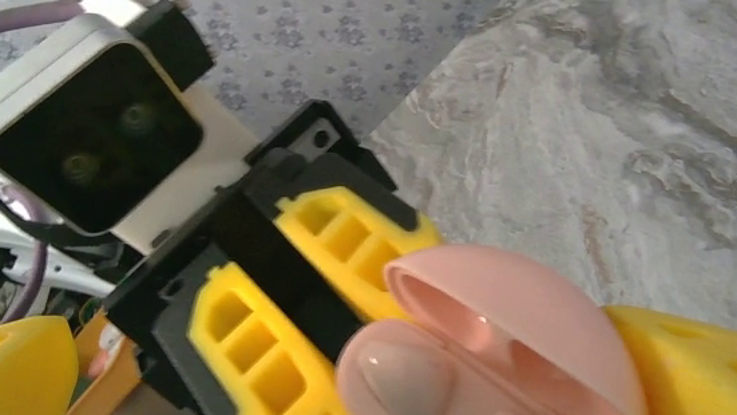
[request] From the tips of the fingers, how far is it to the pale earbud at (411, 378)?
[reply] 16 mm
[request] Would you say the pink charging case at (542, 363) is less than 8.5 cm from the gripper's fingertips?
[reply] Yes
